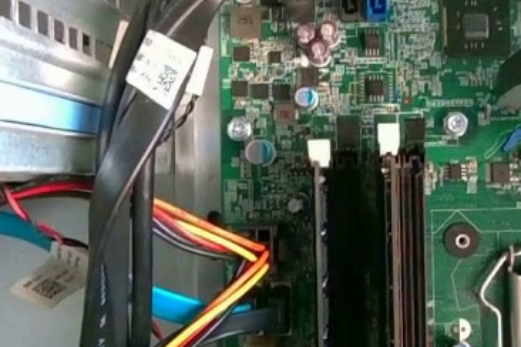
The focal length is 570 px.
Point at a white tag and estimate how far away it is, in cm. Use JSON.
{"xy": [161, 67], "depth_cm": 11.9}
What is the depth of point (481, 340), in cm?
18.5
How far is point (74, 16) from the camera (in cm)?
13.0
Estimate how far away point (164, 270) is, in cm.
19.1
